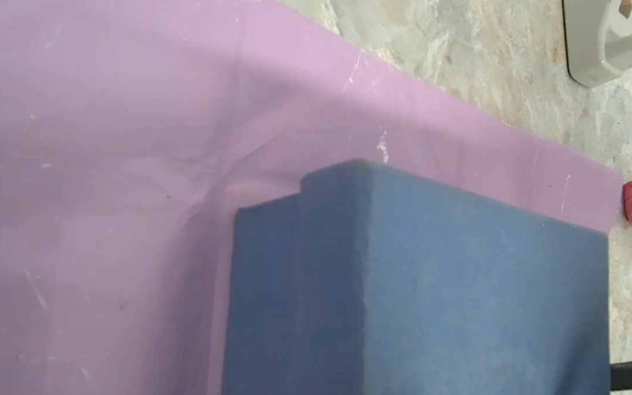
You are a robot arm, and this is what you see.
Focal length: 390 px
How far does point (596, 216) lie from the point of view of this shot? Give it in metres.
Roughly 0.305 metres.
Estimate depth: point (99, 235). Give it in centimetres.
Roughly 12.0 centimetres.
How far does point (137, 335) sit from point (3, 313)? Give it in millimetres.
Roughly 31 millimetres.
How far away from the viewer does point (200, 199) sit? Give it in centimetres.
Roughly 13.6 centimetres.
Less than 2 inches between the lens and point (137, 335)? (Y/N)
N.
